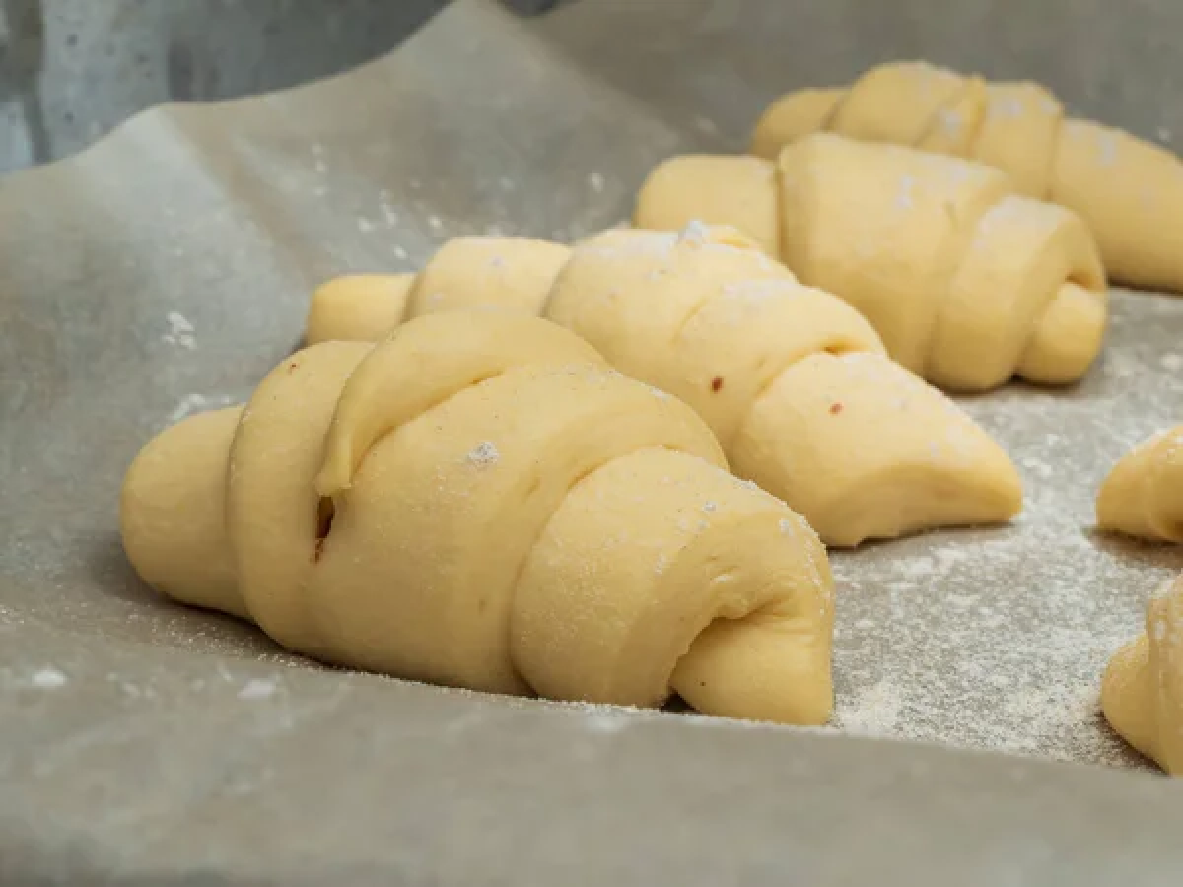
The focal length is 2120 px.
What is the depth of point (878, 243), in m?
0.402
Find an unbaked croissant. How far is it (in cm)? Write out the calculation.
Pixel: (489, 525)
Endpoints: (140, 454), (827, 596)
Apparent span = √((827 - 140)² + (596 - 454)²) = 702 px
Actual span ≈ 9.5 cm
Depth = focal length × actual span / apparent span = 2120 × 9.5 / 702 = 28.7 cm
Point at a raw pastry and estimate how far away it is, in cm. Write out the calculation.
Pixel: (758, 373)
Endpoints: (444, 249), (1018, 509)
Apparent span = √((1018 - 444)² + (509 - 249)²) = 630 px
Actual span ≈ 10.3 cm
Depth = focal length × actual span / apparent span = 2120 × 10.3 / 630 = 34.7 cm
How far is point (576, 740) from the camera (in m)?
0.222
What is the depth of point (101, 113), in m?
0.419
